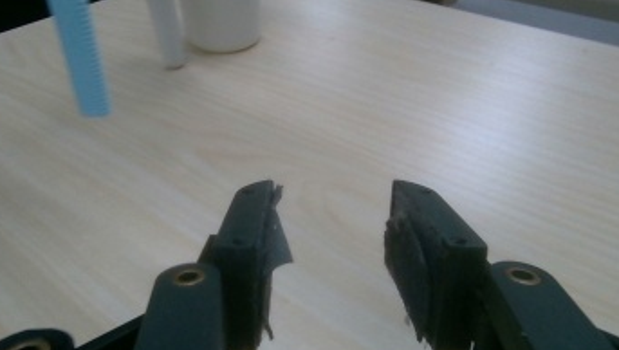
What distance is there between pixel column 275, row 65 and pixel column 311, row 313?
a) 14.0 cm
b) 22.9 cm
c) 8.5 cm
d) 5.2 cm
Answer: b) 22.9 cm
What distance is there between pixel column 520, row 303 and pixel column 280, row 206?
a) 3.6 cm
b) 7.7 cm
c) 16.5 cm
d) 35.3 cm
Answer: c) 16.5 cm
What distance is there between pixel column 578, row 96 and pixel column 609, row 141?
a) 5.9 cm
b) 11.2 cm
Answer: a) 5.9 cm
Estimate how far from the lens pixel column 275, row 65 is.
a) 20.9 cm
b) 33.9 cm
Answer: b) 33.9 cm
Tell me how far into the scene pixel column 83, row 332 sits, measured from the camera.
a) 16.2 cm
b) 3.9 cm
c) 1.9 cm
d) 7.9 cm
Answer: a) 16.2 cm
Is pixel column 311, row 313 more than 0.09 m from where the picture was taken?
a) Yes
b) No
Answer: a) Yes
